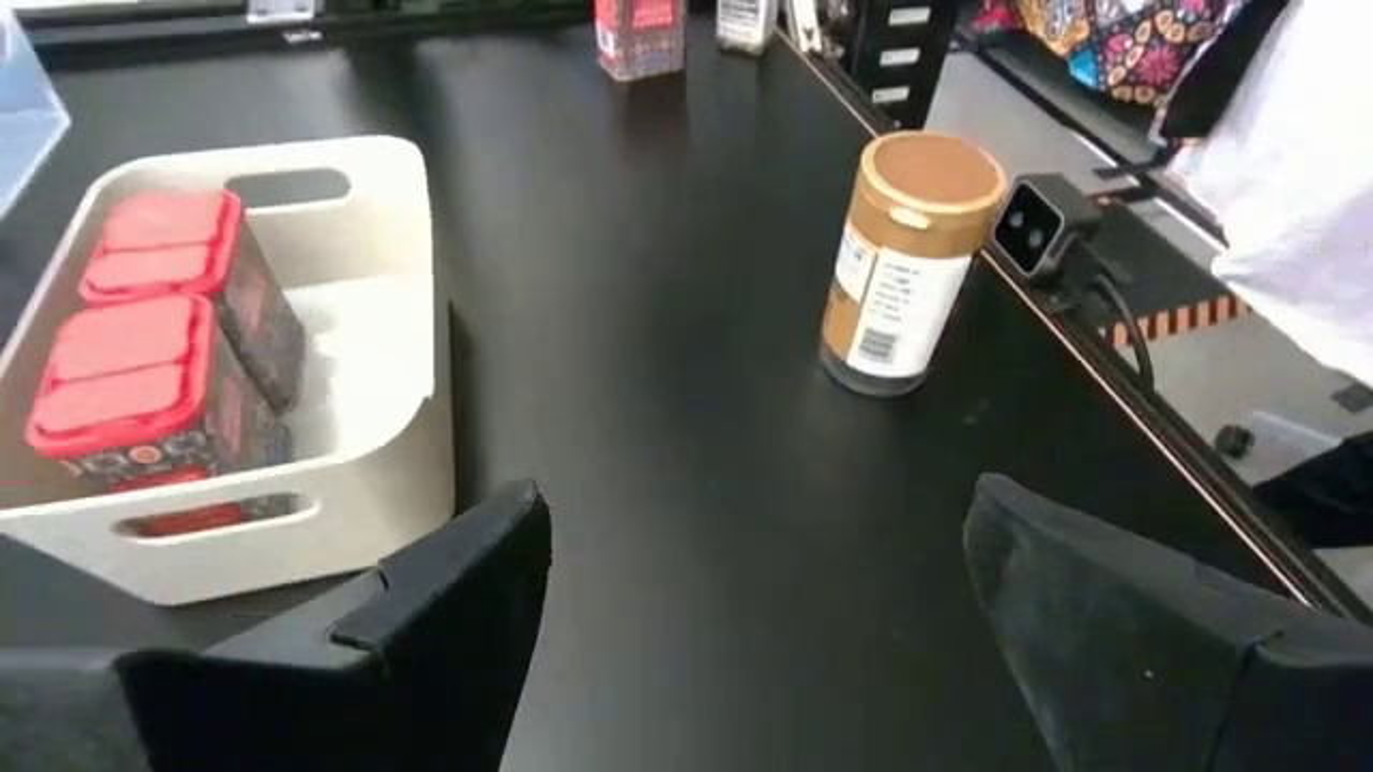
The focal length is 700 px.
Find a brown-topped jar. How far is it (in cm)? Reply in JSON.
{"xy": [932, 181], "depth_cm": 27.5}
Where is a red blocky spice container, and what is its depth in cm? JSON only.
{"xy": [179, 245], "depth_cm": 27.2}
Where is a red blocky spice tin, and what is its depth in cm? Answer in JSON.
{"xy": [151, 406], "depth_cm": 22.1}
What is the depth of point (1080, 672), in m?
0.078
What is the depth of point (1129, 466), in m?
0.325
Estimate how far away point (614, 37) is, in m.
0.533
